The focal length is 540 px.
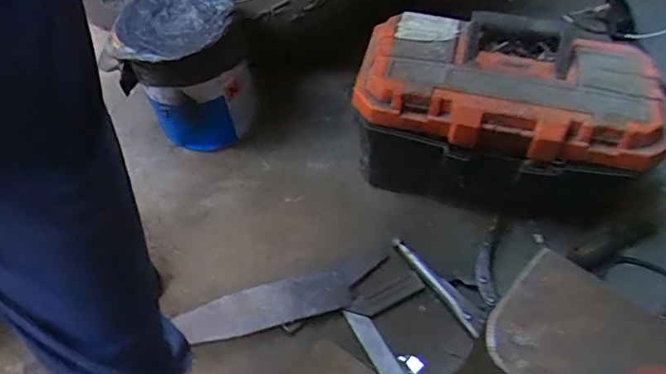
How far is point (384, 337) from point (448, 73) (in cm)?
35.0

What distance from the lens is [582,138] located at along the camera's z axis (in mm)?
666

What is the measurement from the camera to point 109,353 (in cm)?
34.7

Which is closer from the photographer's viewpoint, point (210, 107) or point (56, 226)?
point (56, 226)

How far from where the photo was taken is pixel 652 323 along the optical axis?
44.3 centimetres

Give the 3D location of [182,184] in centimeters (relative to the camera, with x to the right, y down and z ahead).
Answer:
(-23.5, -0.4, 84.2)

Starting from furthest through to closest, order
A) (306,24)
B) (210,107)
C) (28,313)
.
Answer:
(306,24) > (210,107) > (28,313)

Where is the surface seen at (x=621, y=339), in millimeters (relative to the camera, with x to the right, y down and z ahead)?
(231, 123, 428)

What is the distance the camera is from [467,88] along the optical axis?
683 millimetres

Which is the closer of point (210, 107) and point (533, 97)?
point (533, 97)

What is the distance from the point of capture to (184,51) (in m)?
0.739

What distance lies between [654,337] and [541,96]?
0.343 m

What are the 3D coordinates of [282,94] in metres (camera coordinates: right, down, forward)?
(-0.084, -0.154, 0.906)

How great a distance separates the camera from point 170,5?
79.9 cm

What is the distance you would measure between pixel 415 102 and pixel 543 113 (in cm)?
15.7

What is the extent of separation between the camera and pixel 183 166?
0.861 m

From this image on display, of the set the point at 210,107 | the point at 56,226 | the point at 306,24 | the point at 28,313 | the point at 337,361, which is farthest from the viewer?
the point at 306,24

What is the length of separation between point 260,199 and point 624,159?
1.648 ft

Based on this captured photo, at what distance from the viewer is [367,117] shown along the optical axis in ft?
2.349

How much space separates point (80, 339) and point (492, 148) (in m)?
0.522

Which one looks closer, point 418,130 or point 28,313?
point 28,313

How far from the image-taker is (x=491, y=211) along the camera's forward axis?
2.450 feet

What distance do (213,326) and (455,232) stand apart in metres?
0.368
